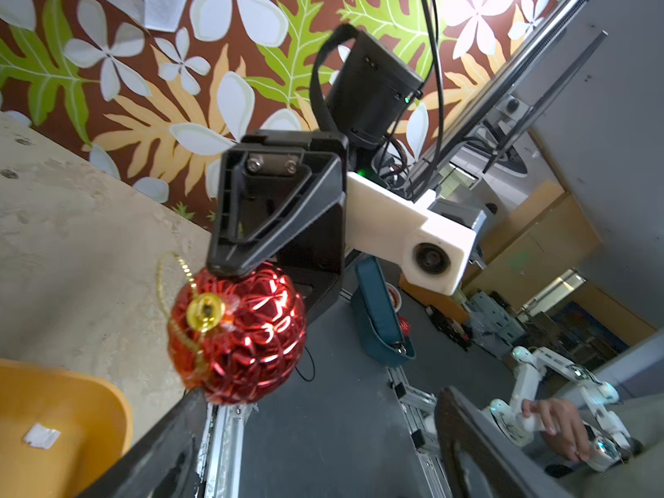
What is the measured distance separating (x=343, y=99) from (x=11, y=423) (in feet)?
1.253

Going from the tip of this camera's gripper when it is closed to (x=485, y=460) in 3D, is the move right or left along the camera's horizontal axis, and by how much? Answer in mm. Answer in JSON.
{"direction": "right", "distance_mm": 41}

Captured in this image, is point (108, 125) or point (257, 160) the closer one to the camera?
point (257, 160)

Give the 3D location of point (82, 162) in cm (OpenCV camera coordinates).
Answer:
(-47.6, -15.6, 51.4)

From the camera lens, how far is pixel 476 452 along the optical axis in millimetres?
75

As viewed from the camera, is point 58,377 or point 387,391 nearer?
point 58,377

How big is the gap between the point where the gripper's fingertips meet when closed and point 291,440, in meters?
0.400

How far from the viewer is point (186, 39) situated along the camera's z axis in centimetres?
50.7

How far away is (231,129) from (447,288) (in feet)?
1.925

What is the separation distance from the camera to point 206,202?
674 mm

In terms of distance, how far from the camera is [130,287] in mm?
411

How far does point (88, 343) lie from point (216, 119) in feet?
1.471

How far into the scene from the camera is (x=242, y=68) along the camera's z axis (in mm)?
543

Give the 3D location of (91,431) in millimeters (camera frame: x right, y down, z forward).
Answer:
(-236, 167, 266)

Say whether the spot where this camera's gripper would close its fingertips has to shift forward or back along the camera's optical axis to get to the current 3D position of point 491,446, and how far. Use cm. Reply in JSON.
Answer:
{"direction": "back", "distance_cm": 2.6}

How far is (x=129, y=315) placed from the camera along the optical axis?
381 mm

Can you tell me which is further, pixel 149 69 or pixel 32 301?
pixel 149 69

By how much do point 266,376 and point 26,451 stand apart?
0.990ft

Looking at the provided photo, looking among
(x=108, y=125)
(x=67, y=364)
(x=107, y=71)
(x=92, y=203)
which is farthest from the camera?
(x=108, y=125)

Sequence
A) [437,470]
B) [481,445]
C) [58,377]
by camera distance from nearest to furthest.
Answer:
[481,445] < [58,377] < [437,470]

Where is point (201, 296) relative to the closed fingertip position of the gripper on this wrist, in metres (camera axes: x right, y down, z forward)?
(-0.043, -0.034, 0.001)

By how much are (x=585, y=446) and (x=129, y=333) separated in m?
0.691

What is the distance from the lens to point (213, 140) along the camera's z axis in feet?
1.980

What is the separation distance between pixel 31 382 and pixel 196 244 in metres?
0.374

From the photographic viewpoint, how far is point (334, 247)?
0.177 meters

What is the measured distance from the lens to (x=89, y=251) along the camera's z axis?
40.4 centimetres

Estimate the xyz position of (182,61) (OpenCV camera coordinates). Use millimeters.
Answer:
(-287, -337, 523)
